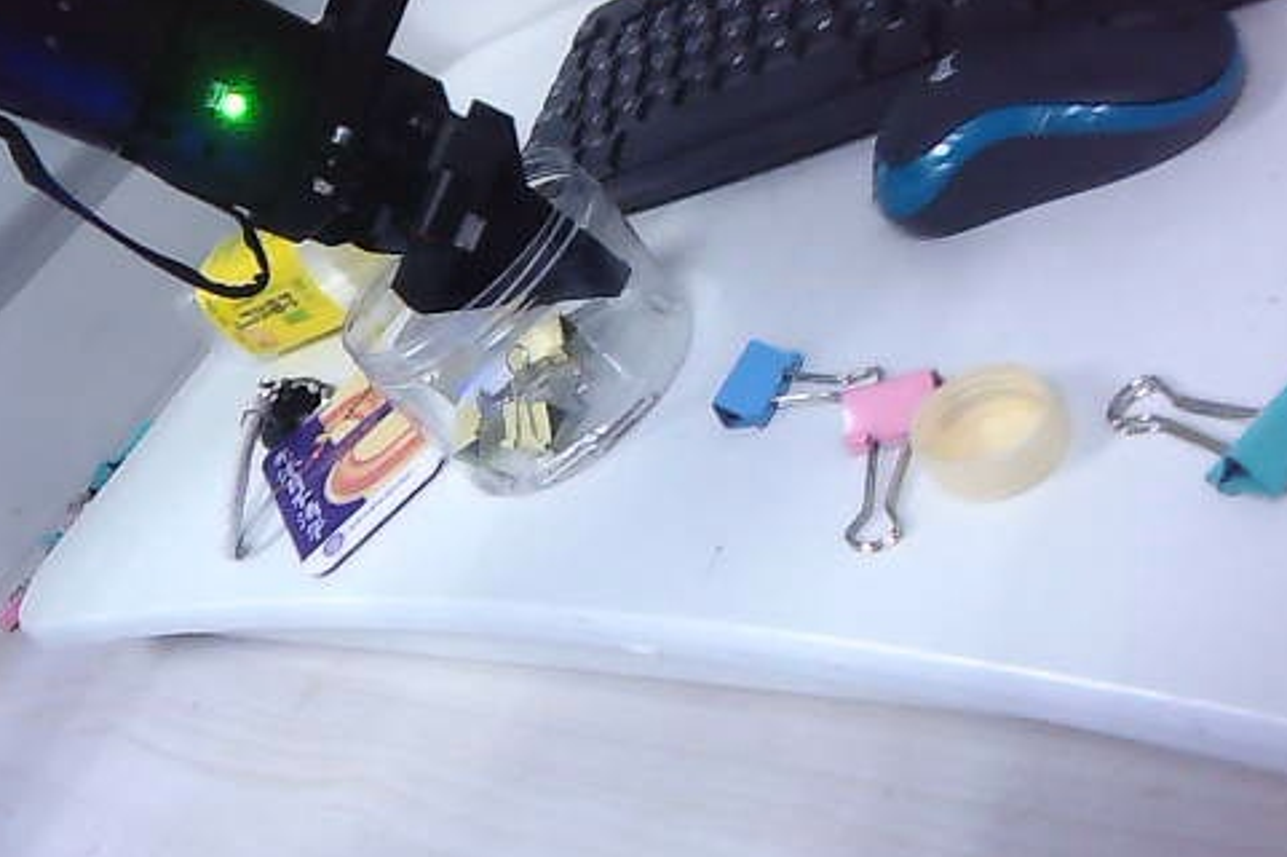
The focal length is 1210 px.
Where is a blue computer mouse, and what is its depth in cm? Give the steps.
Pixel: (1026, 119)
Endpoints: (1028, 33), (1079, 188)
Apparent size = √((1079 - 1028)² + (188 - 33)²) = 163 px
Actual size ≈ 4.4 cm
Distance = focal length × actual size / apparent size = 1210 × 4.4 / 163 = 32.7 cm
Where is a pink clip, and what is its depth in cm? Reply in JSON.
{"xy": [876, 408], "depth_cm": 30.8}
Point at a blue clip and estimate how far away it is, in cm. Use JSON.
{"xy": [763, 373], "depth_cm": 35.1}
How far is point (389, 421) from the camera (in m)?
0.49
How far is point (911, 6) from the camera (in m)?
0.41
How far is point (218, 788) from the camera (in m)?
0.52
